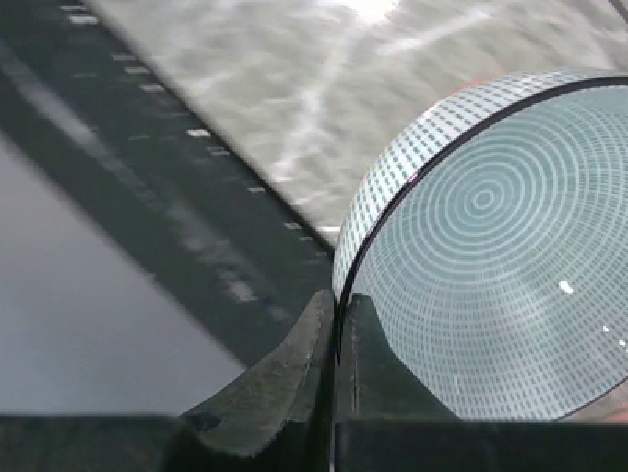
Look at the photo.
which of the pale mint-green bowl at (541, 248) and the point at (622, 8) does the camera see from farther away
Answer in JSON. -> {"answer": "point at (622, 8)"}
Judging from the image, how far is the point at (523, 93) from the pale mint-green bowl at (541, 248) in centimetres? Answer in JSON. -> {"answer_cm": 7.1}
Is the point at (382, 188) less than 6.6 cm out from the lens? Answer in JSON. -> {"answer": false}
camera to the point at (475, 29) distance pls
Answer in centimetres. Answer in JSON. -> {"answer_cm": 29.5}
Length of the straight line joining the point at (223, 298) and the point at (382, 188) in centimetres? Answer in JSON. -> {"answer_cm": 30.7}
